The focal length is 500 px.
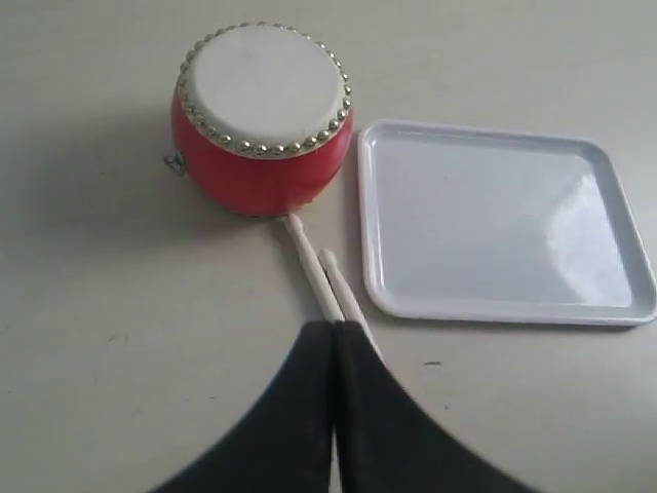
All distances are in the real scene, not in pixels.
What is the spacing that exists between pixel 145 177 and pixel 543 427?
14.48 inches

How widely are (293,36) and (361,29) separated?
7.67 inches

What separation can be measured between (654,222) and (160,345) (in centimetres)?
45.9

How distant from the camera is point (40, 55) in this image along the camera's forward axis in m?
0.463

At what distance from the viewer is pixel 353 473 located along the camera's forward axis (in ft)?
0.212

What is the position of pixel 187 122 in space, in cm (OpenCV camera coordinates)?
(-9.5, -6.9, 34.7)

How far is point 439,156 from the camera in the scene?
484mm

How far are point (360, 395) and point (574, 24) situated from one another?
0.664 metres

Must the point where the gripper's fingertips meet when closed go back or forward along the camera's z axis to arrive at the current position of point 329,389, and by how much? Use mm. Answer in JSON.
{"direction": "back", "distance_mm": 27}

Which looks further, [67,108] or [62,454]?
[67,108]

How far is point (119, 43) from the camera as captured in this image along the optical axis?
48.5 centimetres

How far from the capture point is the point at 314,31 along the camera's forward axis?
1.760 ft

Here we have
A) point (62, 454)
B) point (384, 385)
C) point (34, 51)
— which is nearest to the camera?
point (384, 385)

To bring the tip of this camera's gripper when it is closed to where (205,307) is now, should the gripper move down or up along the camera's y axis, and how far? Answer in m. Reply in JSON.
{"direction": "down", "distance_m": 0.031}

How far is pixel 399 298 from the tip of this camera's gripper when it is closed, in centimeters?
29.4

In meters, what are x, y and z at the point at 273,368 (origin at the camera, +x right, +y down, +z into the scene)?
(-0.038, 0.105, 0.367)

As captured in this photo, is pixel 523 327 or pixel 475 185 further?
pixel 475 185

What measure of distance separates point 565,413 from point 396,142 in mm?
267

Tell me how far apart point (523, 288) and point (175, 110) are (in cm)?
31.3

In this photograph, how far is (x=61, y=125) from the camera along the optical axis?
0.432 m

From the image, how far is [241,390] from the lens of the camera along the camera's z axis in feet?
1.169

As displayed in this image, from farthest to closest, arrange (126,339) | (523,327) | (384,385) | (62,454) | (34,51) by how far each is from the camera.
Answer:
(34,51)
(523,327)
(126,339)
(62,454)
(384,385)

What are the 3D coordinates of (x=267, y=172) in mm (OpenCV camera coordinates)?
(-41, -35, 348)

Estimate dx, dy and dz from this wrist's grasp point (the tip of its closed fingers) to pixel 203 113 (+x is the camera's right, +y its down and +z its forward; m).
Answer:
(-0.083, -0.105, 0.217)

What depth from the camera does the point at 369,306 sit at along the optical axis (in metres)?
0.401

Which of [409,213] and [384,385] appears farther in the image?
[409,213]

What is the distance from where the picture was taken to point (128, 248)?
391mm
